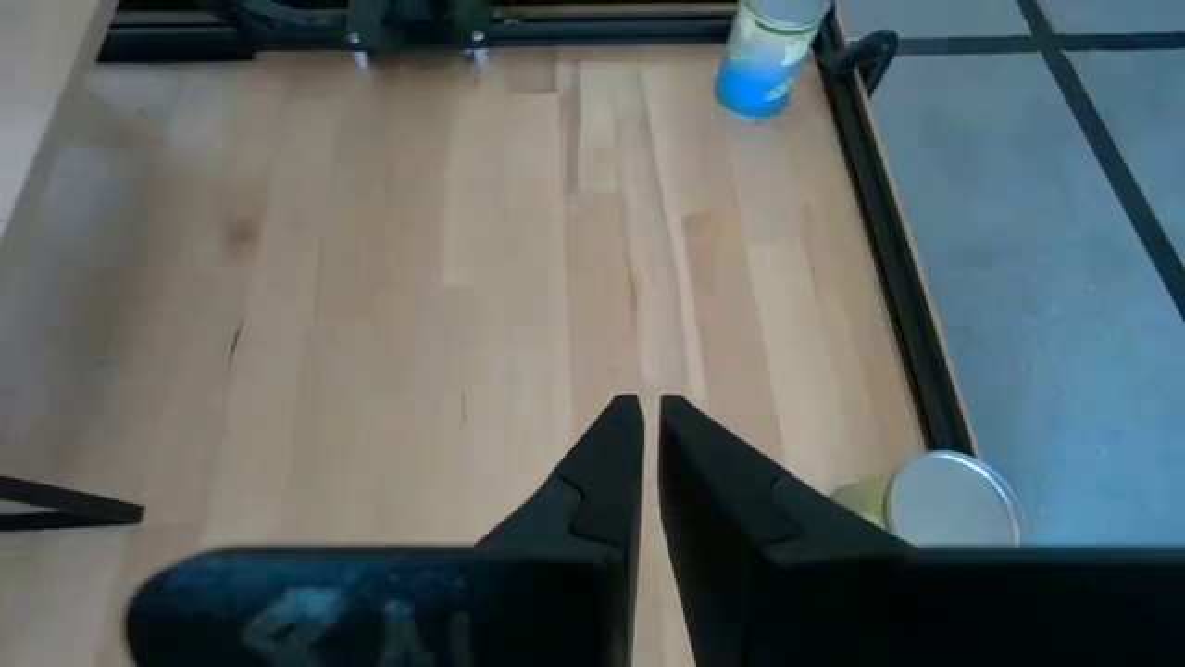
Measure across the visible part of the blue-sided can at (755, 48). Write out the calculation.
Physical size: about 6.2 cm
Edges: (729, 40), (803, 64)
Apparent size = sqrt((803 - 729)^2 + (64 - 40)^2) = 78 px
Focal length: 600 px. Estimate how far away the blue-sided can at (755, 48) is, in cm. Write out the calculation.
Depth = focal length * physical size / apparent size = 600 * 6.2 / 78 = 47.7 cm
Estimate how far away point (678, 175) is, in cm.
49.7
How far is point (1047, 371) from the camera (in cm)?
131.8
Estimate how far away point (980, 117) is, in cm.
162.8
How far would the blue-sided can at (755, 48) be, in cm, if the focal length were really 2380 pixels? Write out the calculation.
Depth = focal length * physical size / apparent size = 2380 * 6.2 / 78 = 189.2 cm
